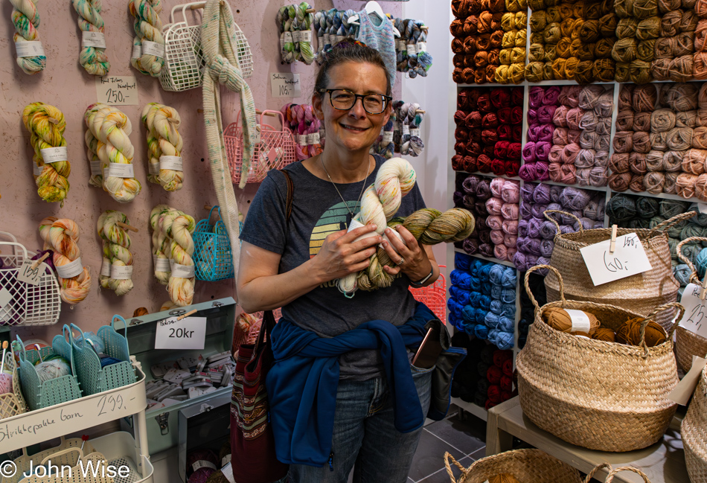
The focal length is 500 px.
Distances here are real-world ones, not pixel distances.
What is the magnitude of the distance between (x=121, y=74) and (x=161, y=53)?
0.19 metres

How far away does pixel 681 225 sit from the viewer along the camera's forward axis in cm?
168

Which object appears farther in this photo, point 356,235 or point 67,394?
point 67,394

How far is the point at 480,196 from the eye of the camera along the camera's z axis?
2365 millimetres

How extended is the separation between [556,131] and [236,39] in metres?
1.38

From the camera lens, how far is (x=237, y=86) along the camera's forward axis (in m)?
2.10

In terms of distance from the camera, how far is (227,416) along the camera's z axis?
1.93 metres

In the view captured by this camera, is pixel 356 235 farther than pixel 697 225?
No

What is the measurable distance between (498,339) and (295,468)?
4.42ft

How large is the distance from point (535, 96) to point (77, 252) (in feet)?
6.24

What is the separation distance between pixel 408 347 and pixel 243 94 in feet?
4.50

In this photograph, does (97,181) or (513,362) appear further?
(513,362)

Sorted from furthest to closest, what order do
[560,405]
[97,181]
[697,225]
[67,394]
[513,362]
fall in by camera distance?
[513,362] > [97,181] > [697,225] > [67,394] > [560,405]

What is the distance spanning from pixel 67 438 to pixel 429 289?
6.24 ft

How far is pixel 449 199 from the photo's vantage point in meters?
2.55

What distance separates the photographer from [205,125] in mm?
2209

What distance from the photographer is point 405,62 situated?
2619 mm

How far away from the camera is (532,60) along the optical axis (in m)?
2.03

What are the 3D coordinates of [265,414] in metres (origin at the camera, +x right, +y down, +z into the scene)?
(-0.22, 0.43, 1.26)

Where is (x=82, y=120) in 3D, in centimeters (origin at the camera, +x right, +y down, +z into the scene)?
(-107, -48, 198)

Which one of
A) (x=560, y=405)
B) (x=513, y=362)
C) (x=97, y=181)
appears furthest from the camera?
(x=513, y=362)

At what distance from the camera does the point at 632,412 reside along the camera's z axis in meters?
0.97

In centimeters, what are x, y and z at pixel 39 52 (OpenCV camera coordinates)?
(-110, -66, 177)
